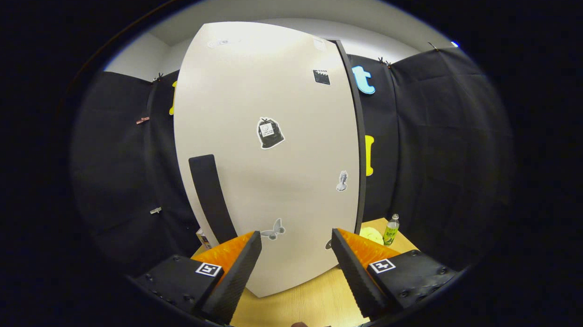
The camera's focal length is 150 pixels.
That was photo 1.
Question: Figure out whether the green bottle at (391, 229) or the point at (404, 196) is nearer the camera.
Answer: The green bottle at (391, 229)

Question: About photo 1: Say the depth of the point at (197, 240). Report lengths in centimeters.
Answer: 85.3cm

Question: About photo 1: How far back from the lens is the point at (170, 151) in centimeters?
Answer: 77.3cm

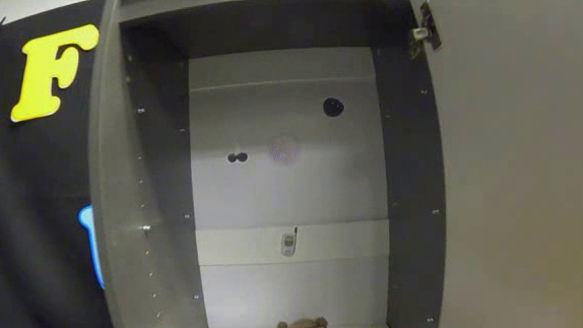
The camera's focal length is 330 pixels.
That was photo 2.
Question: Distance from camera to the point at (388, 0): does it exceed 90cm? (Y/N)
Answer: N

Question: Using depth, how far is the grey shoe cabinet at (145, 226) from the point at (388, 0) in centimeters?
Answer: 44.1cm

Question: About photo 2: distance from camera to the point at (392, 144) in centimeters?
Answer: 52.9cm

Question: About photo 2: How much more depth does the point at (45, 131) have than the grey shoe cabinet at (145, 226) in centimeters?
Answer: 36.9cm

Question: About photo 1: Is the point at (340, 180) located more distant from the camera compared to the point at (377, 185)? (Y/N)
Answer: N

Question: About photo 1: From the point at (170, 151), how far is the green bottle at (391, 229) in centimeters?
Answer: 135.2cm

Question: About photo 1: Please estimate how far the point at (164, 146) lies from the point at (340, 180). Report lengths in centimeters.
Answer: 106.2cm

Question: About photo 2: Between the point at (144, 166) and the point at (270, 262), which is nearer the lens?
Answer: The point at (144, 166)

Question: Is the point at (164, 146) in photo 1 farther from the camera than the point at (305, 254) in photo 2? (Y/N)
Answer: Y

